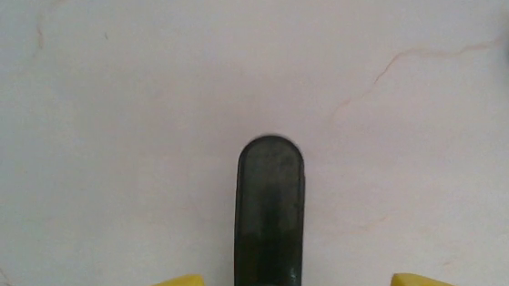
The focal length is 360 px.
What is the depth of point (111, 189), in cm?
19.5
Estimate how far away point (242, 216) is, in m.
0.144
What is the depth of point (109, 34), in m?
0.218
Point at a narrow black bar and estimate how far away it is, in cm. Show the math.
Location: (269, 232)
Edge pixels: (234, 255), (301, 258)
Size in the image = √((301 − 234)² + (258 − 255)²) = 67 px
Real size ≈ 2.7 cm
Distance from the camera = focal length × real size / size in the image = 360 × 2.7 / 67 = 14.5 cm
